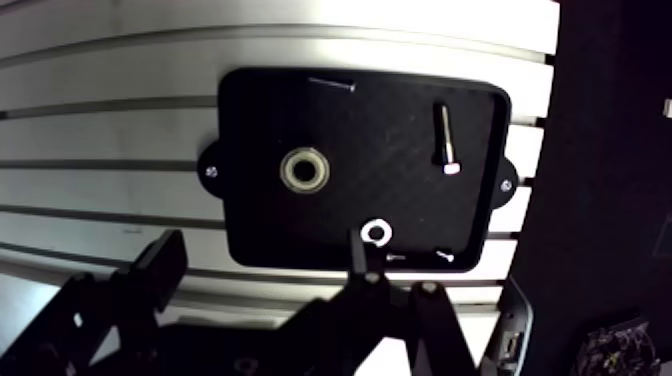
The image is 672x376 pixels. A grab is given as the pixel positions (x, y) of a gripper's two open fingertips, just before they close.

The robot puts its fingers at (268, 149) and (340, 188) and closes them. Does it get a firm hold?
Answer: Yes

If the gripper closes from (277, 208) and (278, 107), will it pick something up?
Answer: No

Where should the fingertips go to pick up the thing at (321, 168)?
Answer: [[267, 160], [341, 175]]

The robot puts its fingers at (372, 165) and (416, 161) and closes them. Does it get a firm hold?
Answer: No

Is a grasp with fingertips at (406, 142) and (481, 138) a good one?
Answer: Yes

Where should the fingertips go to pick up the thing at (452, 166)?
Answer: [[416, 150], [470, 137]]

